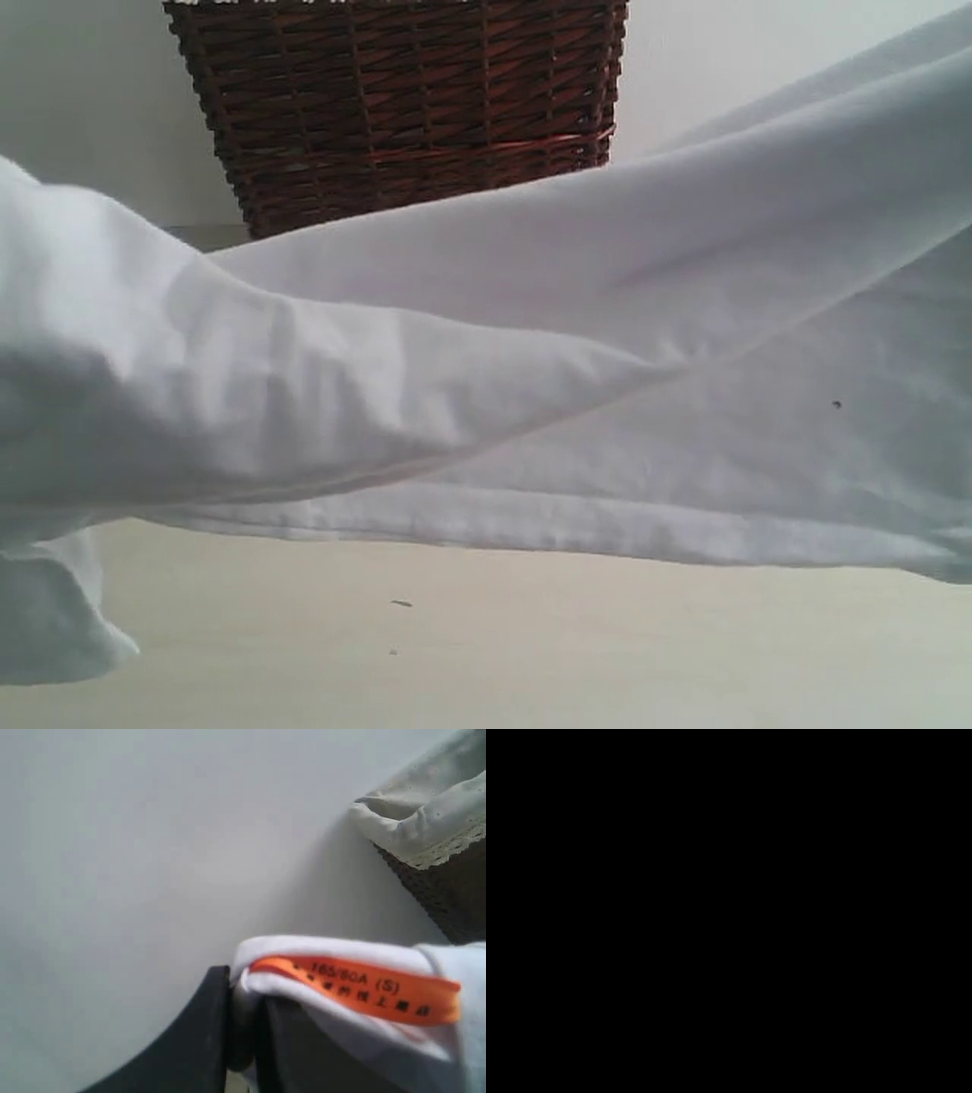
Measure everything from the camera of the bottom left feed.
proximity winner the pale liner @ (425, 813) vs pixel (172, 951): pale liner @ (425, 813)
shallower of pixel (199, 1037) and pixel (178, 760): pixel (199, 1037)
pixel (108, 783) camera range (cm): 55.3
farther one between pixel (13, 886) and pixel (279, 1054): pixel (13, 886)
